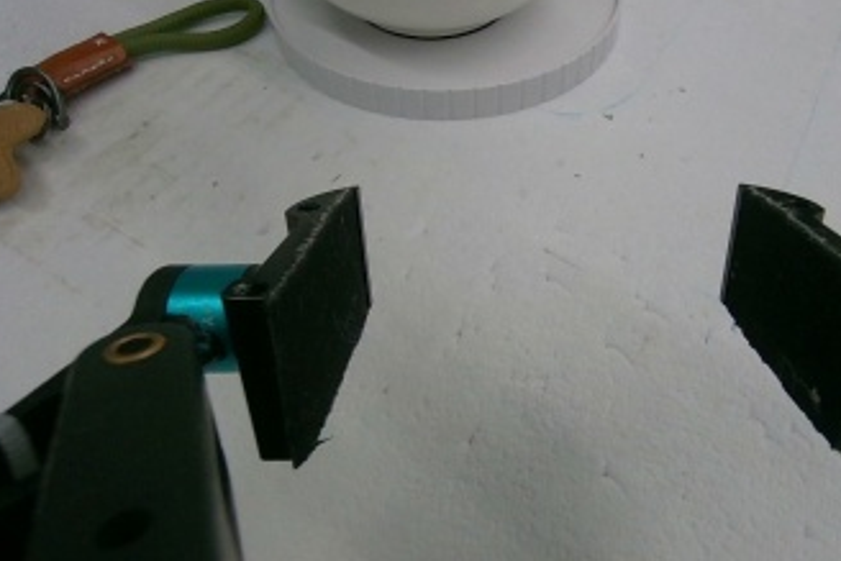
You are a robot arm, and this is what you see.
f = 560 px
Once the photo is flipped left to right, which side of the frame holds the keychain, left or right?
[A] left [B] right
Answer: B
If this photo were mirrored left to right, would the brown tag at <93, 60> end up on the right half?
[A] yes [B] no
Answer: A
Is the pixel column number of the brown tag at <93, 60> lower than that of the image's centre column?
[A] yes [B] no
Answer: A
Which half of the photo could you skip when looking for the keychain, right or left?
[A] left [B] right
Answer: B
